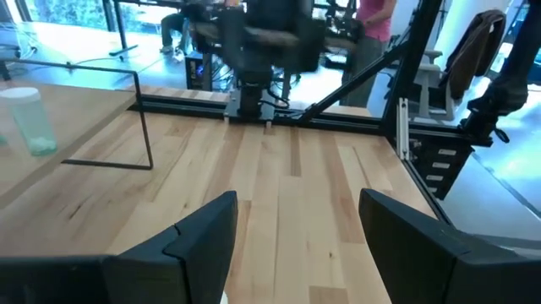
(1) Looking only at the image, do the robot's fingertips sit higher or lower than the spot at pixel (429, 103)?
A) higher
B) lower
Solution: B
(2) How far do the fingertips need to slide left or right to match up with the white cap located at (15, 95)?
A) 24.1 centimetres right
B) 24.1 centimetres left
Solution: B
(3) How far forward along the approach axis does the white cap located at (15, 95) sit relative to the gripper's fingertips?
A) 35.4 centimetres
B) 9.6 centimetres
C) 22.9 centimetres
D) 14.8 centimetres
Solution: D
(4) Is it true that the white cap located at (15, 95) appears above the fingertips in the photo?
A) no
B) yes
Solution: B
